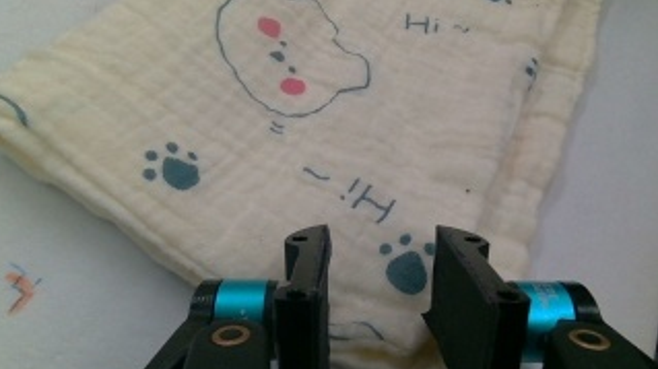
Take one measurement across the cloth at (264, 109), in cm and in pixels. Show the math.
Physical span ≈ 15.1 cm
Endpoints: (69, 32), (537, 217)
Span in pixels = √((537 − 69)² + (217 − 32)²) = 503 px
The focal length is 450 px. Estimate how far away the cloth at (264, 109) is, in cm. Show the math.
Distance = focal length × physical span ÷ span in pixels = 450 × 15.1 ÷ 503 = 13.5 cm
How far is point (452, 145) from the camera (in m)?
0.14
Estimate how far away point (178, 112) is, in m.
0.13
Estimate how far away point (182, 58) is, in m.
0.14
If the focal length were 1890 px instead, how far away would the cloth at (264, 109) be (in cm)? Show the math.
Distance = focal length × physical span ÷ span in pixels = 1890 × 15.1 ÷ 503 = 56.7 cm
